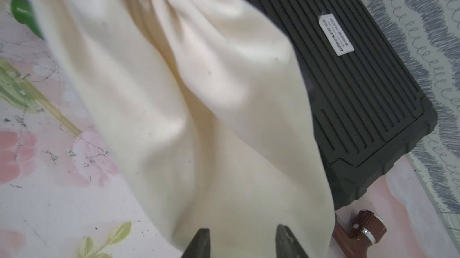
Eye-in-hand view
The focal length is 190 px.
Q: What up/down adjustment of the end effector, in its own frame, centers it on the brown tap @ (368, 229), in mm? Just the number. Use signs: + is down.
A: 150
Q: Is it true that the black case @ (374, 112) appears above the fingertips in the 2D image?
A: Yes
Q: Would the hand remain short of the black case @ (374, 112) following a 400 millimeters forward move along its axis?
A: No
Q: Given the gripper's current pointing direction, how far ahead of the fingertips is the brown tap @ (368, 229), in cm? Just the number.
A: 12.0
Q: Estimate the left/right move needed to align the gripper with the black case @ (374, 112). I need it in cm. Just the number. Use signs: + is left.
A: -19.1
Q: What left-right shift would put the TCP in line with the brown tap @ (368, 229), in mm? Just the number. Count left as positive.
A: -179
